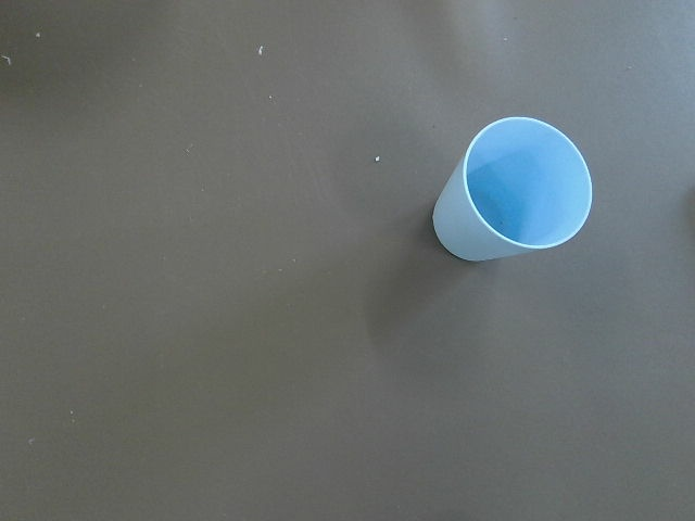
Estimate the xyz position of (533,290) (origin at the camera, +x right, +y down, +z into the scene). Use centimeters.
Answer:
(13.1, 1.9, 35.6)

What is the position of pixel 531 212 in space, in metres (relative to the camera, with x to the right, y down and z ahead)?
(0.121, -0.034, 0.332)

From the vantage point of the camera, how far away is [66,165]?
1.052 feet

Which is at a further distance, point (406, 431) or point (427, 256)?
point (427, 256)

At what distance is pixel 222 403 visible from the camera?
0.306 metres

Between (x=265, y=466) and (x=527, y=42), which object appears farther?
(x=527, y=42)

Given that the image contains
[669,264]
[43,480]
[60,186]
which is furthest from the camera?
[669,264]

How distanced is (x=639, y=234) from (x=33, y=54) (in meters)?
0.446

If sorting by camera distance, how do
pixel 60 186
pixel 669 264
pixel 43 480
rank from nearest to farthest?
pixel 43 480 < pixel 60 186 < pixel 669 264

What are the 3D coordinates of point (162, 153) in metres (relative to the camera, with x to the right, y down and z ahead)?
(-0.122, -0.072, 0.333)

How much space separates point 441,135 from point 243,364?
0.213 meters

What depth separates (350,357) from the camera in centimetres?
32.5

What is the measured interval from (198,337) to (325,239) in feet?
0.336

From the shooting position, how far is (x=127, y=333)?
30.6 cm

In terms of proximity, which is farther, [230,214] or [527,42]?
[527,42]

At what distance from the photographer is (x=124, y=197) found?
0.323 m

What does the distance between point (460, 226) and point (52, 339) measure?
0.830ft

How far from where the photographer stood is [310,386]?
31.7 cm

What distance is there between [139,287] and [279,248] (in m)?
0.090

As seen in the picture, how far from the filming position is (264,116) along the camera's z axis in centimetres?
35.0

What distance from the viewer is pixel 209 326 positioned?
31.5cm

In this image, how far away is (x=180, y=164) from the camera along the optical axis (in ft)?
1.093

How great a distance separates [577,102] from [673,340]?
0.194 m
